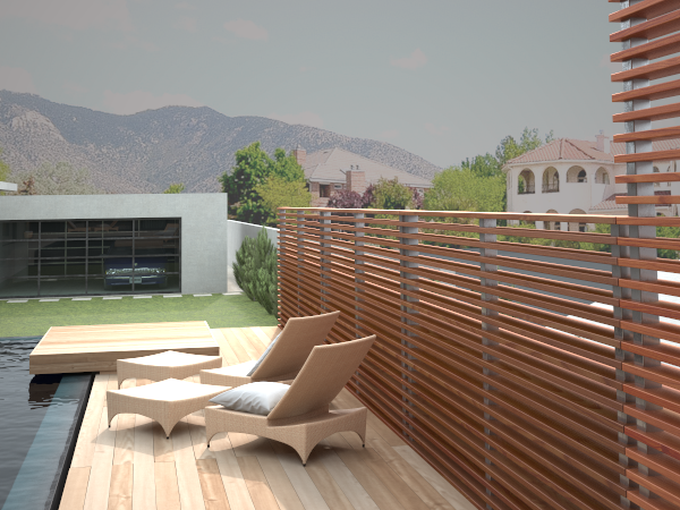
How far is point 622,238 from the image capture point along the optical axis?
4150 millimetres

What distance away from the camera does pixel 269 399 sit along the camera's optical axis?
753 centimetres

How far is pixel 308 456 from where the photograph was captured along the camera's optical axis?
748 cm

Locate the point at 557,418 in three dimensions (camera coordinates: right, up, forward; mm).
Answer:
(1038, -772, 4931)

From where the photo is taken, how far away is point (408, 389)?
7814 mm

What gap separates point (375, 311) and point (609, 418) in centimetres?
439

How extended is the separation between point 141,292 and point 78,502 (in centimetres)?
2217

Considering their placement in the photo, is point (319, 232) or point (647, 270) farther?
point (319, 232)

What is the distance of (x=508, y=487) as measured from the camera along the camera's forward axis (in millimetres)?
5641

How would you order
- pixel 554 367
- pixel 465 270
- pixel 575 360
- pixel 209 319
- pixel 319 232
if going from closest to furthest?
pixel 575 360 < pixel 554 367 < pixel 465 270 < pixel 319 232 < pixel 209 319

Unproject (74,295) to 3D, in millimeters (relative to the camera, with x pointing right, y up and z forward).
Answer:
(-7259, -1060, 27944)

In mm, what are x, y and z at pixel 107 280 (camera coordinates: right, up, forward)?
(-6417, -669, 28113)

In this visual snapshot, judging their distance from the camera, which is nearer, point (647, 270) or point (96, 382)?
point (647, 270)

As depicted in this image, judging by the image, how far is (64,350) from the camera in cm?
1121

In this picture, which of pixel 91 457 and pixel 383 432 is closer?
pixel 91 457

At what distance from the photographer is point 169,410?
806 cm

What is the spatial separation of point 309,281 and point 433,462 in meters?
5.16

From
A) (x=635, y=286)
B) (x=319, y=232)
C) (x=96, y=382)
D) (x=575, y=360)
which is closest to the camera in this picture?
(x=635, y=286)

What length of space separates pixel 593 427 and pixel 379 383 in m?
4.17

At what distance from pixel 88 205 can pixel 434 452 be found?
72.9 feet

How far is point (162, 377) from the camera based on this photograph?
976 cm

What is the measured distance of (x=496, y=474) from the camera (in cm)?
584

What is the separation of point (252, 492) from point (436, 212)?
84.3 inches
